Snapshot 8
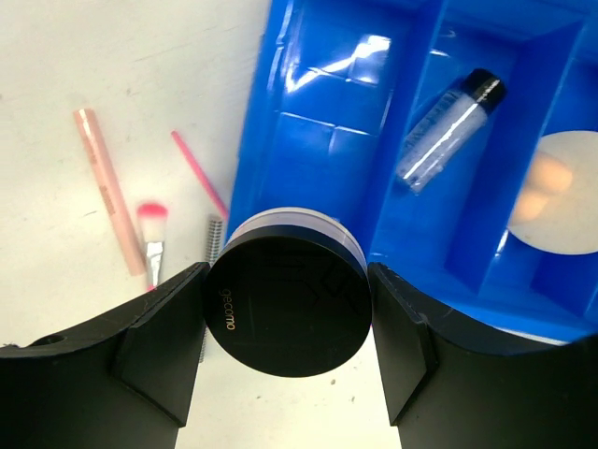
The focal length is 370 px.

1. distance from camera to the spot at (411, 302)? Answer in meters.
Roughly 0.098 m
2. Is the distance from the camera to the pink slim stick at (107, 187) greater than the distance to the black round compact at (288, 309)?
Yes
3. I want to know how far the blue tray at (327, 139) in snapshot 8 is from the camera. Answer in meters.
Roughly 0.275 m
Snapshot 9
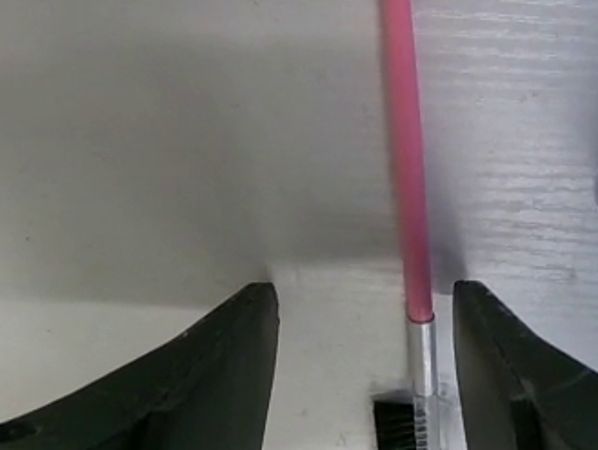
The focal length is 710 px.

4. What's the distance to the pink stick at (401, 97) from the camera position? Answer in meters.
Roughly 0.127 m
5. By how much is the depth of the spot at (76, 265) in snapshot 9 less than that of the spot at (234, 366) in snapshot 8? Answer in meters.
0.180 m
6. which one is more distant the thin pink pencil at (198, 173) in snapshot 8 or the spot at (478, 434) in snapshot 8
The thin pink pencil at (198, 173) in snapshot 8
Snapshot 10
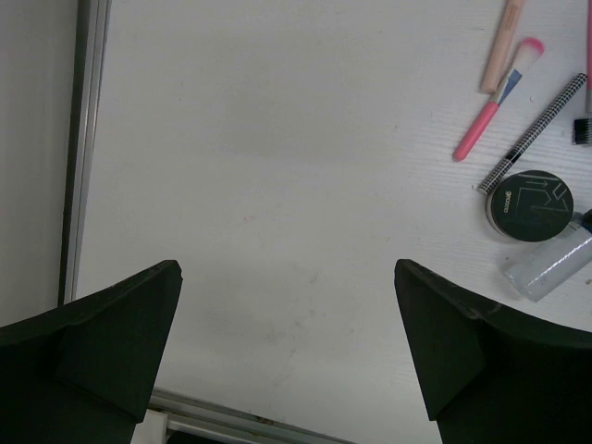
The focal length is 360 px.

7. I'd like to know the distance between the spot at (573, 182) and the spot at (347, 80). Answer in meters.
Roughly 0.229 m
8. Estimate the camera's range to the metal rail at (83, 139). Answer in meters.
Roughly 0.436 m
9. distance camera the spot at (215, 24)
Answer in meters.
Roughly 0.386 m
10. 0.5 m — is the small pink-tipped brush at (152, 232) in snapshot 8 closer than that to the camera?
Yes
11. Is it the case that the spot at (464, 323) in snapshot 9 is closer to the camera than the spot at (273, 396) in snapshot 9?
Yes
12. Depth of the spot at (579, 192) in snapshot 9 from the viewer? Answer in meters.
Roughly 0.137 m
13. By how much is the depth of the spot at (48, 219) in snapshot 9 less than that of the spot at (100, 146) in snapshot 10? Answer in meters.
0.278 m
